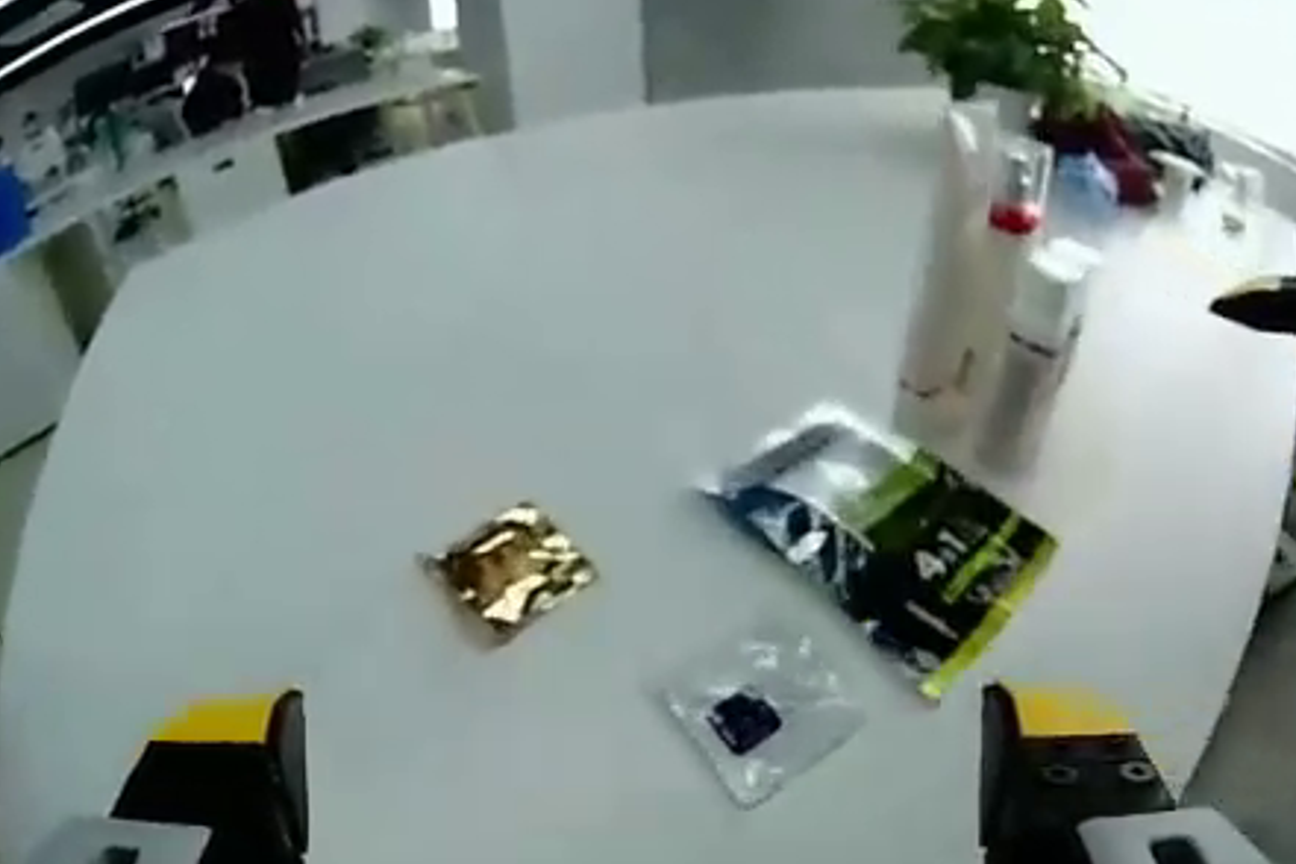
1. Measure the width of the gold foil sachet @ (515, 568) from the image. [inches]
about 2.3 in
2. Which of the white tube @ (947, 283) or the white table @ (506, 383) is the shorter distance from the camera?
the white tube
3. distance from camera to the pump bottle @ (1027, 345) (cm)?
about 25.1 cm
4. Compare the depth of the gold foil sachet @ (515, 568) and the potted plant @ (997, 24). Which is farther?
the potted plant
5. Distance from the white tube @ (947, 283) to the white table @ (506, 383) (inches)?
about 10.5 in
